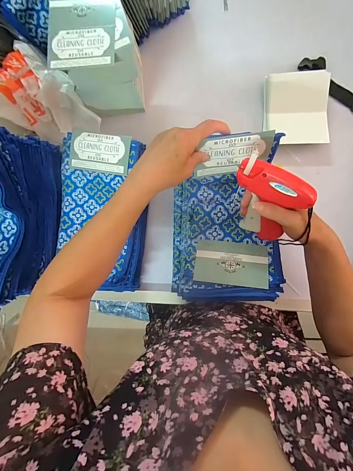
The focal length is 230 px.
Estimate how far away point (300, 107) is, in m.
0.486
